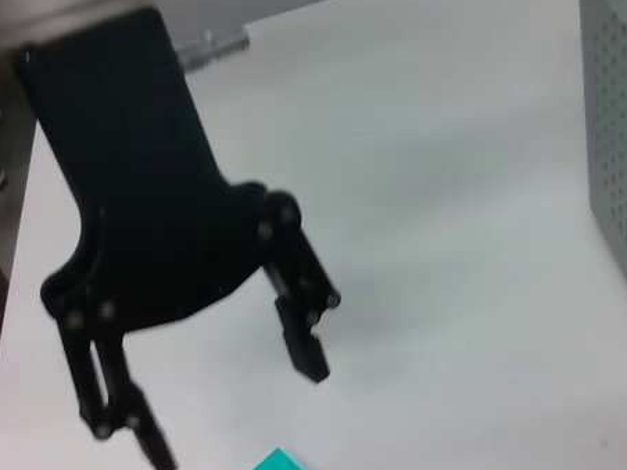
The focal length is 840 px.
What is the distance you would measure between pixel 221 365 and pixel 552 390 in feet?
0.540

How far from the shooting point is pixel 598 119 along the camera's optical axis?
1.229 feet

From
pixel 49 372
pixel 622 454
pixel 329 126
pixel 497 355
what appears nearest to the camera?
pixel 622 454

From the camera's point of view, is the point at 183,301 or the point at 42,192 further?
the point at 42,192

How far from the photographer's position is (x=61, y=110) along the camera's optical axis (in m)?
0.260

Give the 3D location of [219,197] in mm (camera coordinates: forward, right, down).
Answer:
(284, -31, -13)

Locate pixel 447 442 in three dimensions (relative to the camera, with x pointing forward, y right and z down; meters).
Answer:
(0.364, 0.058, 0.091)

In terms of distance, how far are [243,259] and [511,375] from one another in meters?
0.154

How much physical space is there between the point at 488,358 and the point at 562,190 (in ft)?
0.396

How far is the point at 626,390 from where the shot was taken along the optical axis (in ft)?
1.181

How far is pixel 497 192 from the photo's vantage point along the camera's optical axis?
47.3 centimetres

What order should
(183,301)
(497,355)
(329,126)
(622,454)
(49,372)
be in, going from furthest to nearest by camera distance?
(329,126), (49,372), (497,355), (622,454), (183,301)

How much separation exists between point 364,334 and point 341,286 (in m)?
0.038

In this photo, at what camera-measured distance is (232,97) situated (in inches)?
24.44

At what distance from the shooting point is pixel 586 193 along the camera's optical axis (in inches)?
17.84

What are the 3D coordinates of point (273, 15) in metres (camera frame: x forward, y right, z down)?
(0.773, -0.036, -0.200)

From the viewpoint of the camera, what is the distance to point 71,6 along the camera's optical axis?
0.251 meters

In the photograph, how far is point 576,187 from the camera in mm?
459

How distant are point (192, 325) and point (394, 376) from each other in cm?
12.2

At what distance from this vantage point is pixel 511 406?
36.9 centimetres

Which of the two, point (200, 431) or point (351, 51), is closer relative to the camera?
point (200, 431)

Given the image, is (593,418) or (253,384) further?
(253,384)

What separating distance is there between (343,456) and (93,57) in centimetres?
20.6
